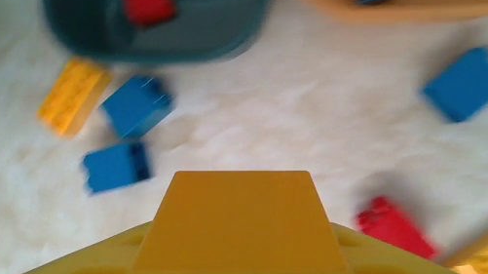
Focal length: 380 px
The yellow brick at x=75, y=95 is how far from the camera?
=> I'd say 310 millimeters.
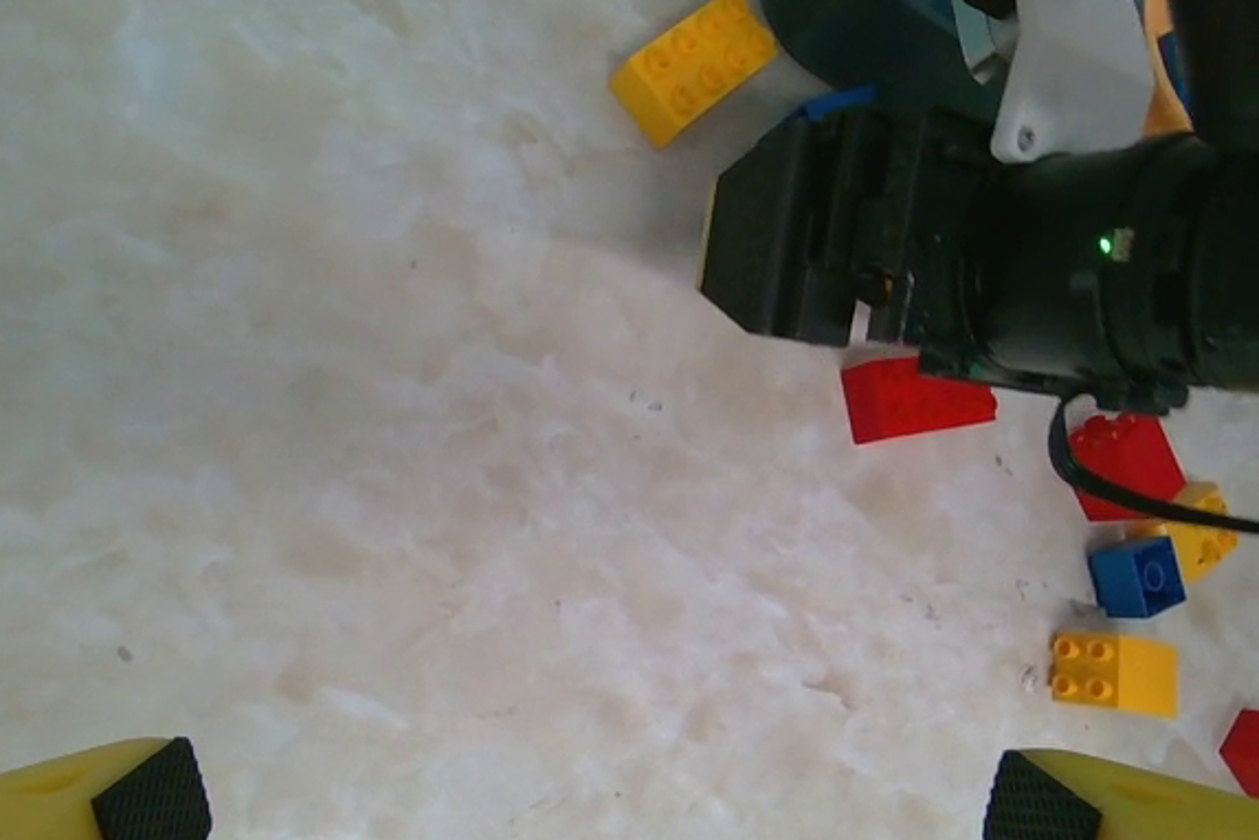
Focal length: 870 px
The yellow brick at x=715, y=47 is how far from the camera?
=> I'd say 329 millimeters.
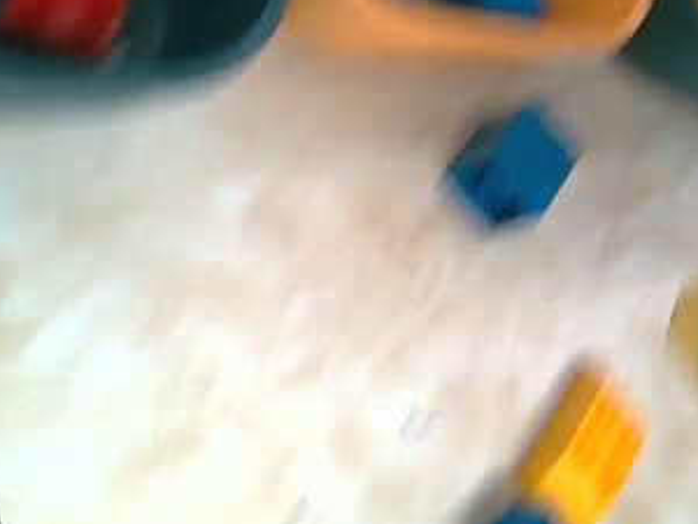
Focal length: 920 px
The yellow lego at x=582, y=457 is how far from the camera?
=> I'd say 347 millimeters.
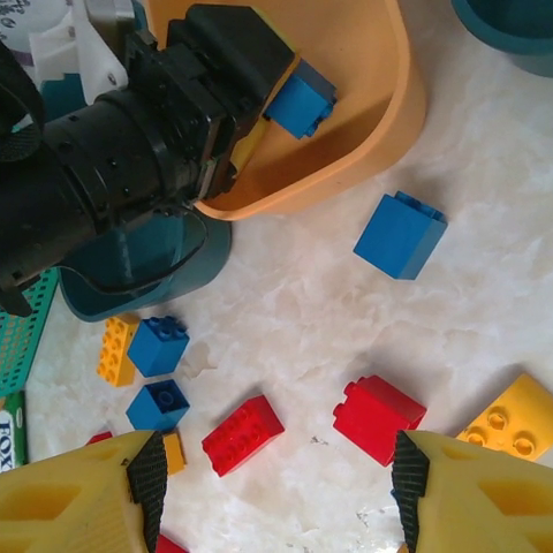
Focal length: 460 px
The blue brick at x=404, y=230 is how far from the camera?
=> I'd say 249 millimeters.
